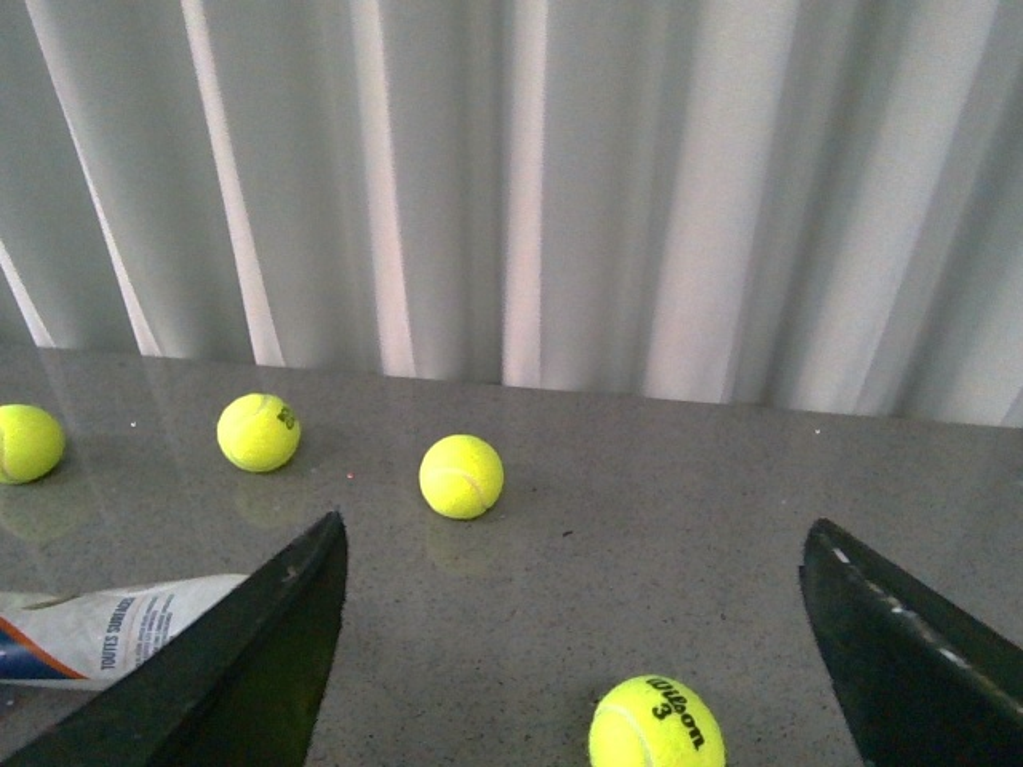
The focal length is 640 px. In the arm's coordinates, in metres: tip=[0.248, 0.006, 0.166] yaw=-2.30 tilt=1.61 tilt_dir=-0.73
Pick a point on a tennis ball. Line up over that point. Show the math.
Tennis ball: at (654, 724)
Going straight down, the gripper lands: below the image
Error right in the image ≈ 0.056 m
Error up in the image ≈ 0.116 m
Image right, in the arm's axes = (cos(yaw), sin(yaw)) = (cos(-2.30), sin(-2.30)) = (-0.666, -0.746)
Image up, in the arm's axes = (-sin(yaw), cos(yaw)) = (0.746, -0.666)
Move = error right × image right + error up × image up = 0.056 × (-0.666, -0.746) + 0.116 × (0.746, -0.666) = (0.049, -0.119) m
New position = tip + move = (0.248, 0.006) + (0.049, -0.119) = (0.297, -0.113) m
Distance to move = √(0.049² + (-0.119)²) = 0.129 m
Lined up already (within 0.02 m)? 0.129 ≥ 0.02, so no
